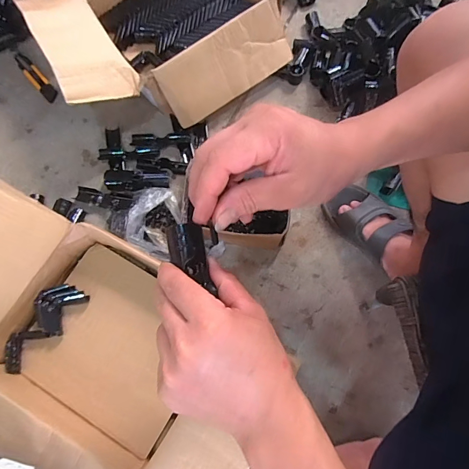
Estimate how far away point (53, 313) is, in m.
0.63
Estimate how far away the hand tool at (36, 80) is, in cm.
84.7
